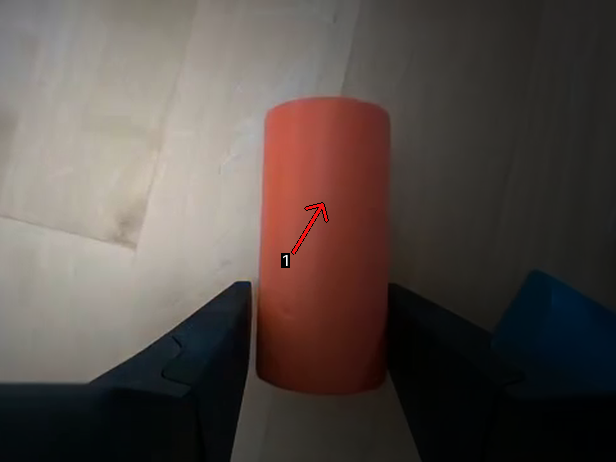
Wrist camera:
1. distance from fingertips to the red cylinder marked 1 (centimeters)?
The gap is 3.8 centimetres.
